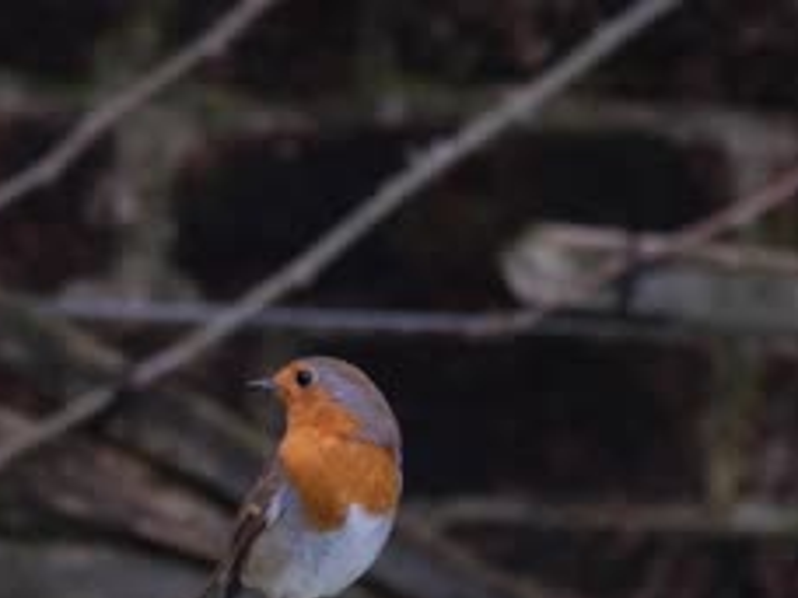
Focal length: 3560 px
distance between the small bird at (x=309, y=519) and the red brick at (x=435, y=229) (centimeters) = 48
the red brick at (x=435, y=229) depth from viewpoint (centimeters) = 153
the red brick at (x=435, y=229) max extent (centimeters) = 23
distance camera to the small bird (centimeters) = 107
